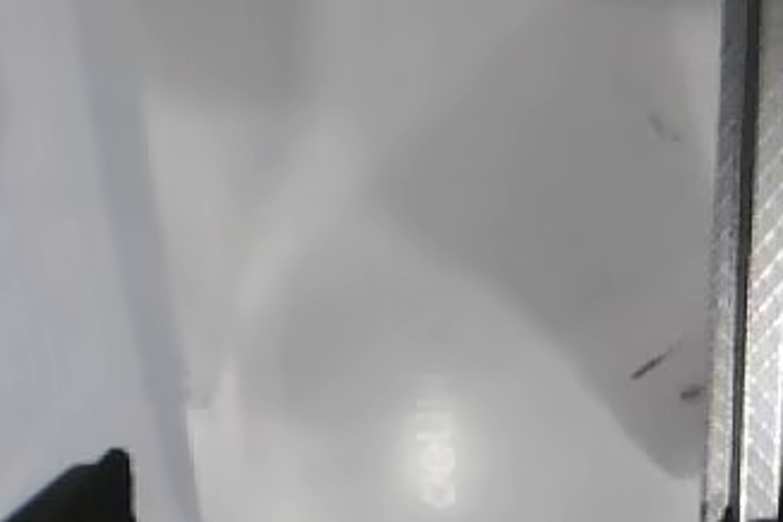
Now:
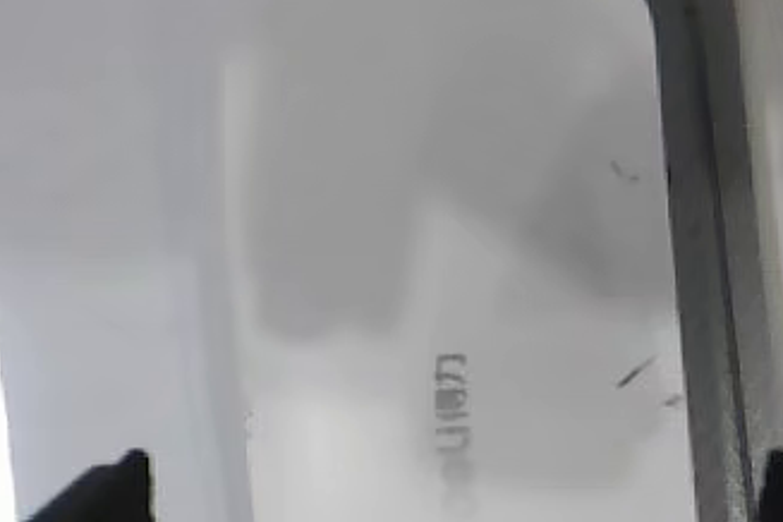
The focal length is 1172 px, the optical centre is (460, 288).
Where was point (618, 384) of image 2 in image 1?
[633, 375]
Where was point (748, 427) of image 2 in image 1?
[746, 340]
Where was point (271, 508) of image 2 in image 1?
[211, 472]
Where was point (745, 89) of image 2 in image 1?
out of view
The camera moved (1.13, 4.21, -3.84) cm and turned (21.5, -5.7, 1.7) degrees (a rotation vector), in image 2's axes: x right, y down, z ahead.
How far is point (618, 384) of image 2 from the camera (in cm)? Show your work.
In image 1: (633, 375)
Lens distortion: small
With the camera's turn undone = (633, 375) rotated by (-21.5, 5.7, -1.7) degrees = (791, 853)
Disparity in y = 853 − 384 = 469 px
Pixels from centre = 853 − 288 = 565 px
Depth = (focal length × move down − pixels from centre × move ahead) ÷ disparity = (1172 × 4.21 − 565 × (-3.84)) ÷ 469 = (4934.12 − (-2169.6)) ÷ 469 = 7103.72 ÷ 469 = 15.1 cm
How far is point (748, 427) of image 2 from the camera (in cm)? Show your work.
In image 1: (746, 340)
Lens distortion: small
With the camera's turn undone = (746, 340) rotated by (-21.5, 5.7, -1.7) degrees = (917, 809)
Disparity in y = 809 − 427 = 382 px
Pixels from centre = 809 − 288 = 521 px
Depth = (focal length × move down − pixels from centre × move ahead) ÷ disparity = (1172 × 4.21 − 521 × (-3.84)) ÷ 382 = (4934.12 − (-2000.64)) ÷ 382 = 6934.76 ÷ 382 = 18.2 cm
